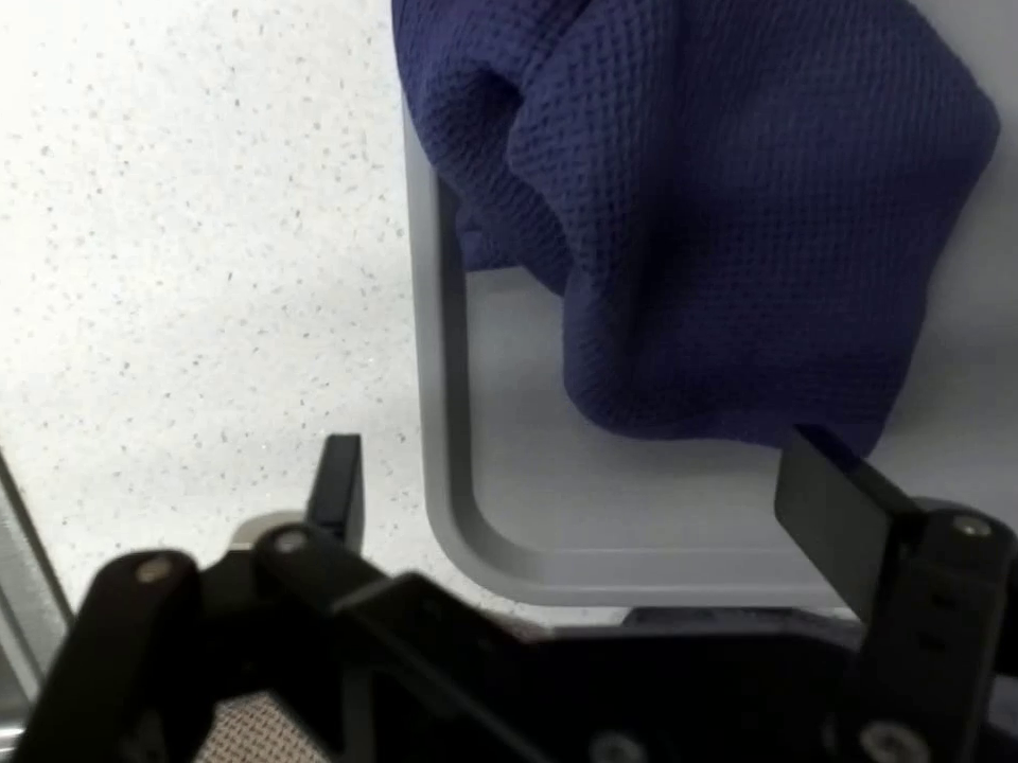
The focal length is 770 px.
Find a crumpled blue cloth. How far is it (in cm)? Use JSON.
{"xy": [749, 224], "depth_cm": 27.0}
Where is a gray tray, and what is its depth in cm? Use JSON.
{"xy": [588, 519], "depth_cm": 35.2}
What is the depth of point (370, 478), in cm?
35.4
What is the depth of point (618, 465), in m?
0.340
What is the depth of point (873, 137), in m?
0.257
